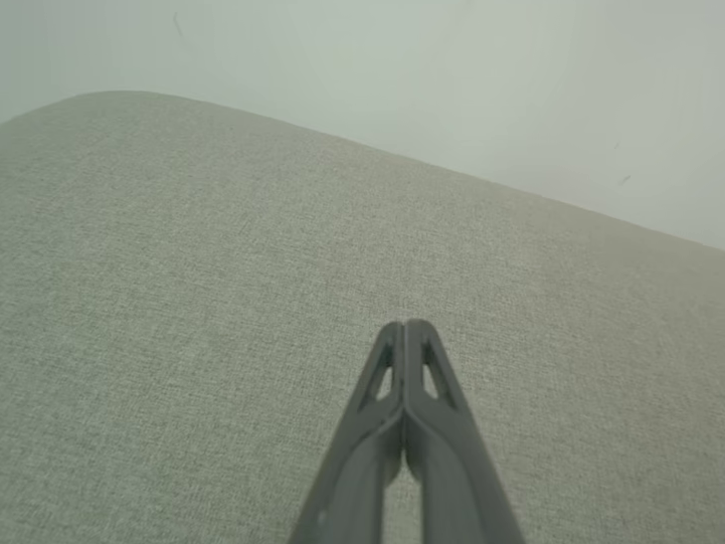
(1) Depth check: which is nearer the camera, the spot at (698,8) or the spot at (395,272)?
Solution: spot at (395,272)
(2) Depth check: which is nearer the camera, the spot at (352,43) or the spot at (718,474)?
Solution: spot at (718,474)
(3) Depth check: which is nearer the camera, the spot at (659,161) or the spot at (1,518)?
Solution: spot at (1,518)
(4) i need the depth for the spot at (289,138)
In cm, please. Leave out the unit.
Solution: 44.7
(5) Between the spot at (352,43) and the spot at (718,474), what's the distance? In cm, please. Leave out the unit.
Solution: 56.8
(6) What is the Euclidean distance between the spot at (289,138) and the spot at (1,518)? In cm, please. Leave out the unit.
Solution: 35.6
